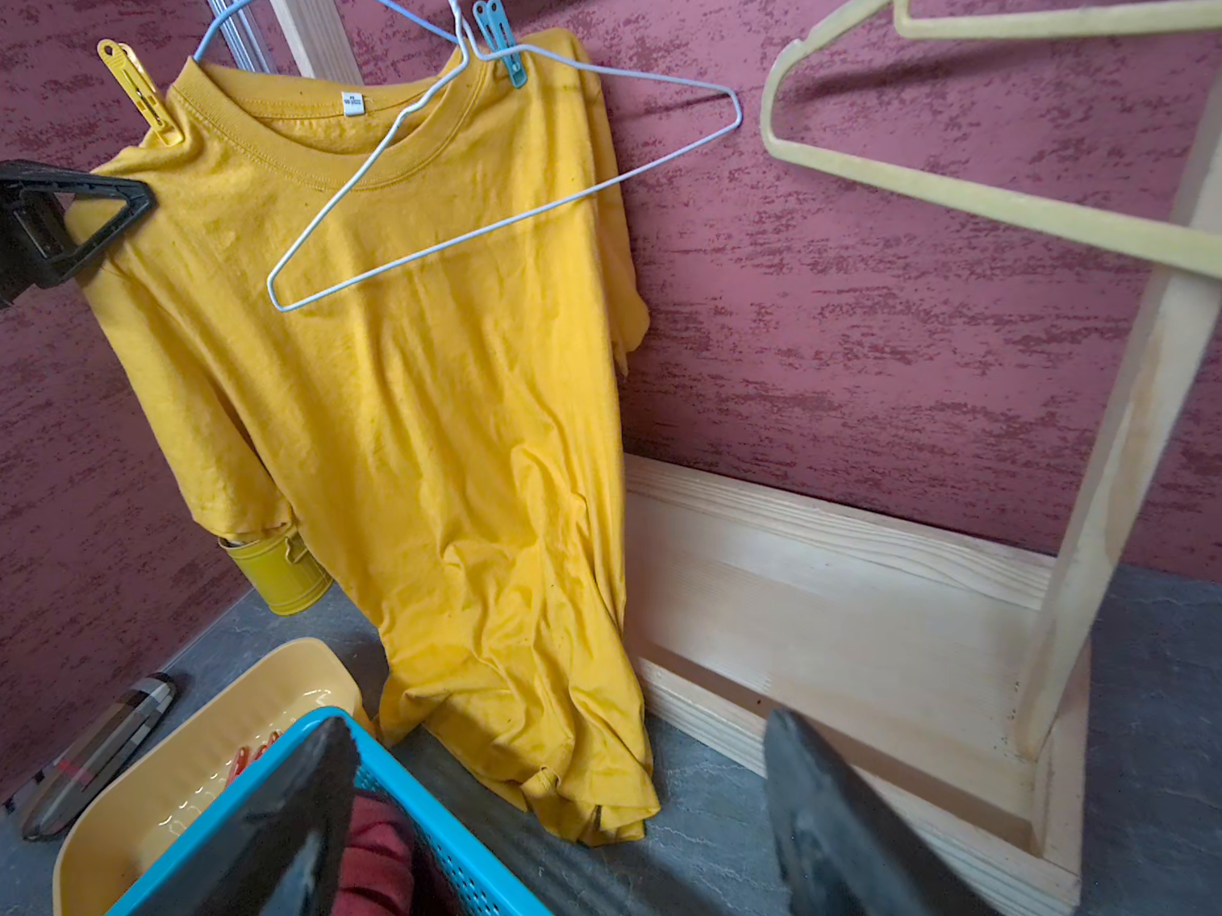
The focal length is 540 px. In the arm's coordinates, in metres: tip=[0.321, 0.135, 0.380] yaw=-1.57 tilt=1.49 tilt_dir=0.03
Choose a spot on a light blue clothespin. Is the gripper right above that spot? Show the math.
Light blue clothespin: at (500, 43)
Going straight down, the gripper lands: below the image
Error right in the image ≈ -0.011 m
Error up in the image ≈ 0.419 m
Image right, in the arm's axes = (cos(yaw), sin(yaw)) = (cos(-1.57), sin(-1.57)) = (0.001, -1.000)
Image up, in the arm's axes = (-sin(yaw), cos(yaw)) = (1.000, 0.001)
Move = error right · image right + error up · image up = -0.011 · (0.001, -1.000) + 0.419 · (1.000, 0.001) = (0.419, 0.011) m
New position = tip + move = (0.321, 0.135) + (0.419, 0.011) = (0.740, 0.146) m
Length of the move = √(0.419² + 0.011²) = 0.419 m
Lined up (within 0.02 m)? 0.419 ≥ 0.02, so no
